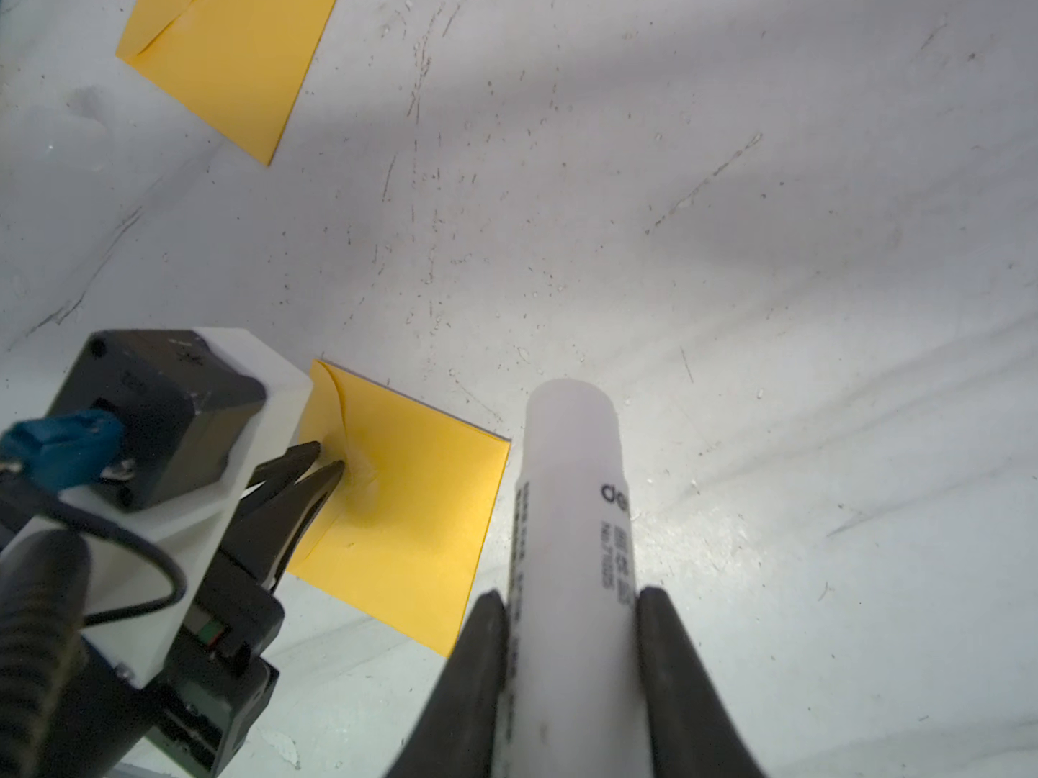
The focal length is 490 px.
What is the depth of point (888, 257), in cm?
17.8
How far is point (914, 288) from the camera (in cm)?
17.6
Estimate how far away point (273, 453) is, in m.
0.15
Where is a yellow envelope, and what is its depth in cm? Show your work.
Location: (390, 545)
Opposite edges: (356, 606), (413, 400)
Apparent size = sqrt((413 - 356)**2 + (606 - 400)**2) = 214 px
Real size ~ 10.9 cm
Depth = focal length * real size / apparent size = 490 * 10.9 / 214 = 25.0 cm
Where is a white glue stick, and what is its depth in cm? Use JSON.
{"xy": [573, 709], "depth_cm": 6.8}
